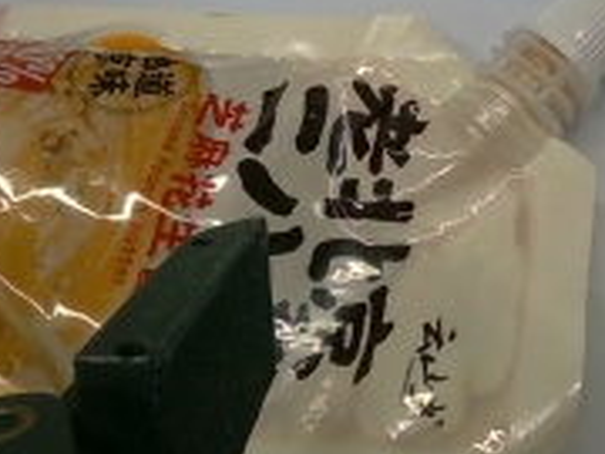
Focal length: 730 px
(1) Depth order question: does the spot at pixel column 297, row 358 come after the spot at pixel column 55, row 92 going away from the camera?
Solution: No.
(2) Along the viewing direction, how far away is the cap located at column 583, row 25?
Solution: The depth is 12.6 centimeters.
(3) What's the camera depth reading for the spot at pixel column 243, row 193?
Solution: Roughly 13.0 centimeters from the viewpoint.
(4) Distance, the spot at pixel column 159, row 109 to the cap located at column 583, row 25?
Solution: Looks like 7.9 centimeters.
(5) How far back from the lens is the spot at pixel column 119, row 119?
Solution: It's 13.8 centimeters away.
(6) Are the camera and the spot at pixel column 159, row 109 separated by more than 20 centimeters?
Solution: No.
(7) Tell me how far into the scene the spot at pixel column 92, row 82 sits, measured from the camera.
Solution: 14.4 centimeters or so.
